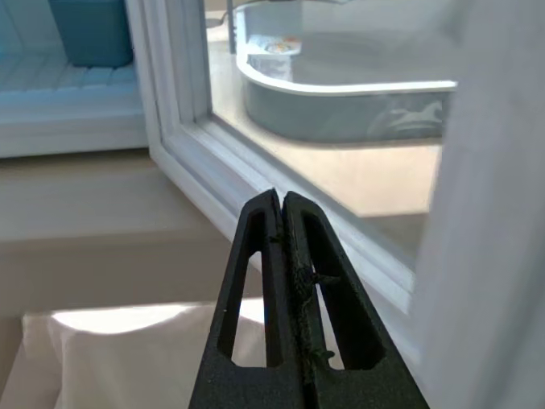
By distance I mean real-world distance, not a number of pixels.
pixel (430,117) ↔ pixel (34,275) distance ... 41.7 cm
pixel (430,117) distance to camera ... 55.4 cm
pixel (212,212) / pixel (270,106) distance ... 19.9 cm
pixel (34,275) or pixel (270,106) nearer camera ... pixel (34,275)
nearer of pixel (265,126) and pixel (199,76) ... pixel (199,76)
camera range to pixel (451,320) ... 22.2 cm
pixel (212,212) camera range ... 40.8 cm
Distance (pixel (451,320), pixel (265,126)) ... 39.1 cm
